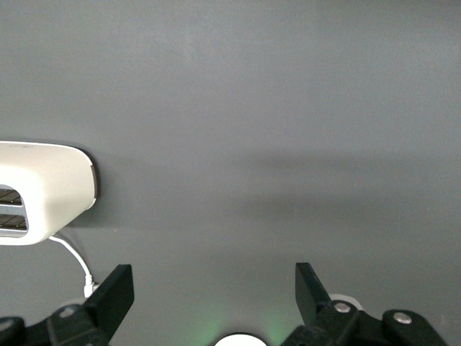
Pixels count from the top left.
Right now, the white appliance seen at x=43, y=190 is 14.2 inches from the gripper tips.
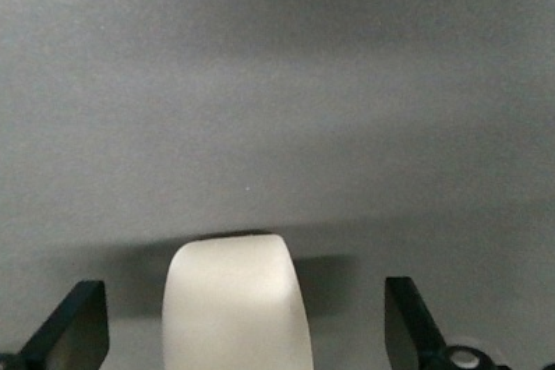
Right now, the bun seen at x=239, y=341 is 1.4 inches from the gripper tips.
